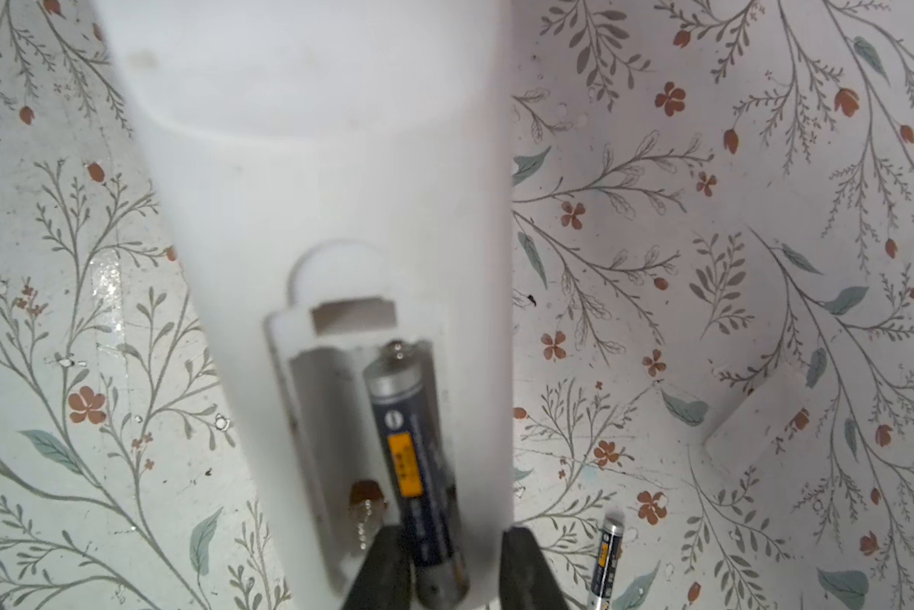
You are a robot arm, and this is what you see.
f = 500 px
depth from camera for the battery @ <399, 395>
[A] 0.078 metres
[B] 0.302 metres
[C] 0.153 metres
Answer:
A
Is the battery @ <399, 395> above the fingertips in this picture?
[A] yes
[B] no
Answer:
A
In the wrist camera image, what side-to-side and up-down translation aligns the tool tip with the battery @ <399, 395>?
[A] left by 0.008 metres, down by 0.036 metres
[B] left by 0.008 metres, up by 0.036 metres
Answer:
B
